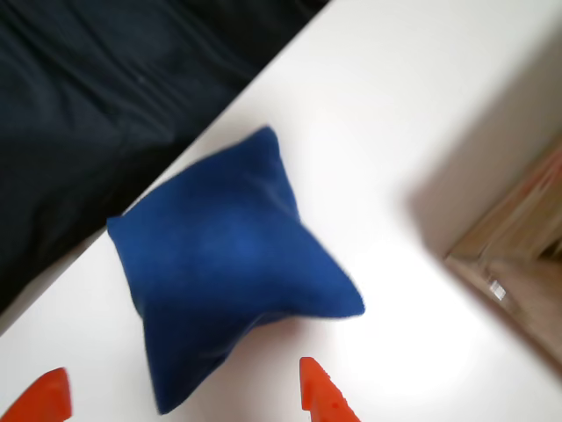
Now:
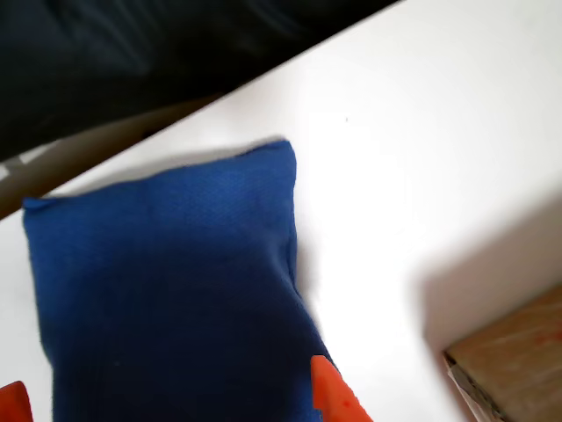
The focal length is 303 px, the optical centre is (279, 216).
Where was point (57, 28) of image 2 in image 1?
[106, 122]
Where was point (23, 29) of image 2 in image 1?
[83, 127]
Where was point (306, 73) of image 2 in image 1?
[269, 79]
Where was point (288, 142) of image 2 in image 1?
[268, 127]
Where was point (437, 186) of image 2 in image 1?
[390, 123]
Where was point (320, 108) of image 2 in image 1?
[284, 98]
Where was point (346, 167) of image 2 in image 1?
[315, 131]
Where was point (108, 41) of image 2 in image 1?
[142, 123]
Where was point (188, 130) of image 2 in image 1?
[199, 142]
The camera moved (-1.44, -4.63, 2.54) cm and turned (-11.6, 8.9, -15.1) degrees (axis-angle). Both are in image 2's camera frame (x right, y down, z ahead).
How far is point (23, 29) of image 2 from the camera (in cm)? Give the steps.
Match in image 1: (83, 127)
Lens distortion: too large to triangulate
Estimated depth ~ 14.5 cm
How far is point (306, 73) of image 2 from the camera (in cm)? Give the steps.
Match in image 1: (269, 79)
Lens distortion: small
Corrected for the turn = (269, 79) rotated by (11.6, -8.9, 15.1) degrees = (268, -9)
Shift in y = -9 - 73 = -82 px
Pixels from centre = -9 - 216 = -225 px
Depth = (focal length * move down - pixels from centre * move ahead) / shift = (303 * (-4.63) - (-225) * 2.54) / (-82) = (-1402.89 - (-571.5)) / (-82) = -831.39 / (-82) = 10.1 cm
